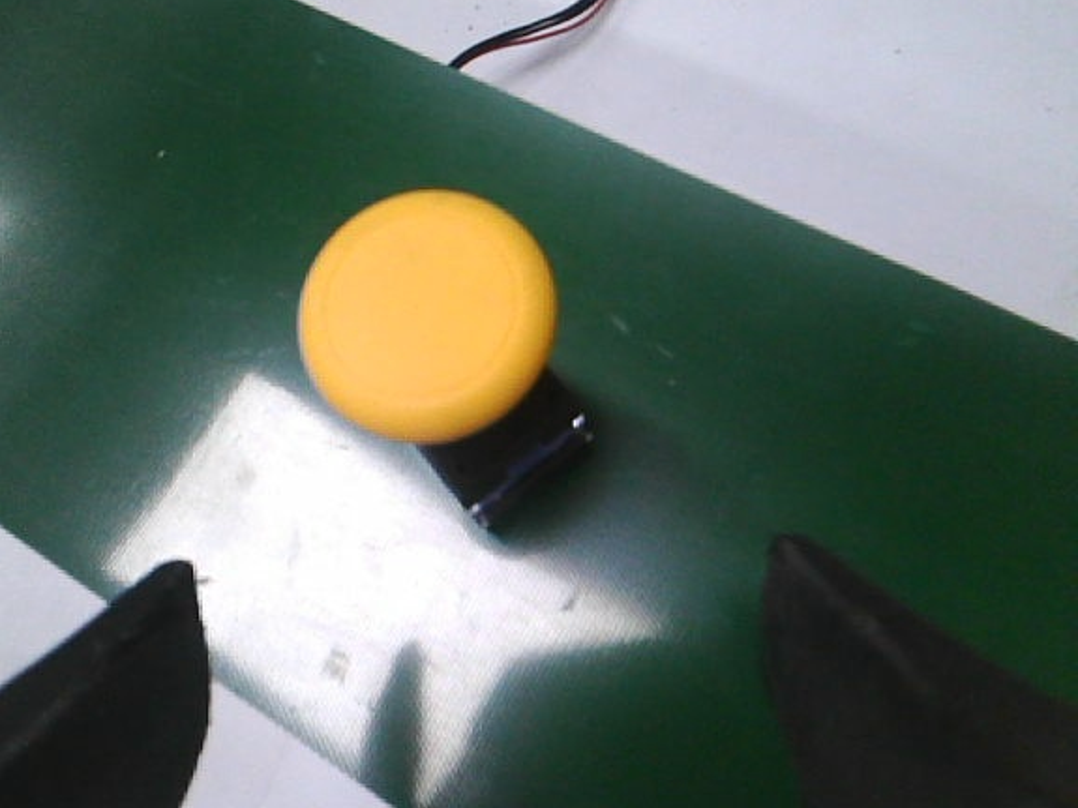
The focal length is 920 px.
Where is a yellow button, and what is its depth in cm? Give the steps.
Pixel: (430, 297)
Edge pixels: (336, 408), (519, 225)
Span in the image = sqrt((519 - 336)**2 + (408 - 225)**2) = 259 px
Physical span ~ 3.6 cm
Distance = focal length * physical span / span in the image = 920 * 3.6 / 259 = 12.8 cm
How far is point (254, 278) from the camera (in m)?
0.222
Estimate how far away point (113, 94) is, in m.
0.245
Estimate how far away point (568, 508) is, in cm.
19.4
